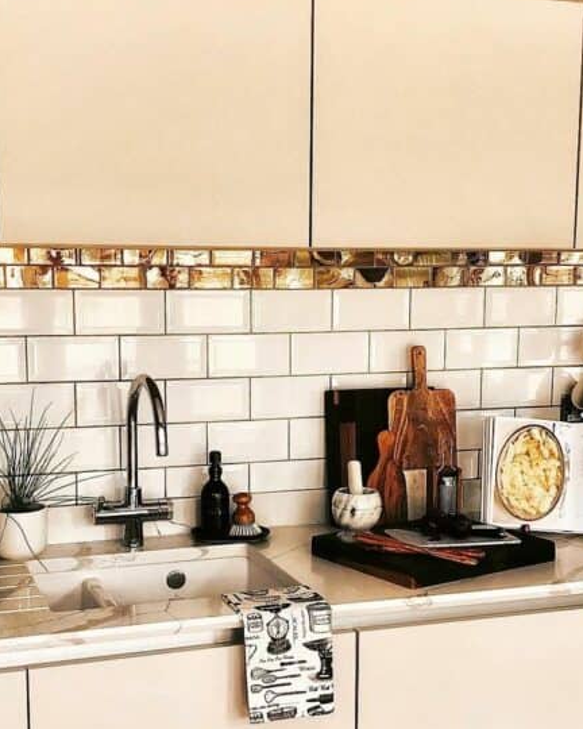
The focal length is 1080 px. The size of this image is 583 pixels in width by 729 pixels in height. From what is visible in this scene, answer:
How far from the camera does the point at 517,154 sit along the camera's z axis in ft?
8.06

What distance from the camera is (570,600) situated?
2.23 metres

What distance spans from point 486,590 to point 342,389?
27.8 inches

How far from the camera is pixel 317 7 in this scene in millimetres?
2284

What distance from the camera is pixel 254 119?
88.5 inches

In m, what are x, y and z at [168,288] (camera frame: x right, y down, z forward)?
(-0.29, -0.18, 2.52)

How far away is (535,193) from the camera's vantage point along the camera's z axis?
97.6 inches

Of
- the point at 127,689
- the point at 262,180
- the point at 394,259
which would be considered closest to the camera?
the point at 127,689

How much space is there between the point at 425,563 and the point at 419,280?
2.65 feet

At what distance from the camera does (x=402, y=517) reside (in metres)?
2.65

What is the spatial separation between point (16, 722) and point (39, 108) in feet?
3.76

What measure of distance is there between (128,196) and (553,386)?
52.1 inches

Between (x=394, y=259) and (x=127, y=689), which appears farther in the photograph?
(x=394, y=259)

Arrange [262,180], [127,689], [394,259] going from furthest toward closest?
[394,259], [262,180], [127,689]

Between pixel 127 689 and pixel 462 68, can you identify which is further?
pixel 462 68

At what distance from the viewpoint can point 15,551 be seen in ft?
7.63

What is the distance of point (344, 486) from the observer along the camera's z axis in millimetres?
2637

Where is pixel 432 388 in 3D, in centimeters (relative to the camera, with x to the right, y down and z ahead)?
(36, 6, 275)

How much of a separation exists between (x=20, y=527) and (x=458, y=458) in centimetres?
112

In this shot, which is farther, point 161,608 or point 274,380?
point 274,380

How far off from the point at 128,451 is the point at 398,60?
3.40 ft

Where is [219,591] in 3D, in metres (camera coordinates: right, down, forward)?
(-0.17, 0.52, 2.46)

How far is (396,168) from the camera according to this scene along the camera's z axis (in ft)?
7.73
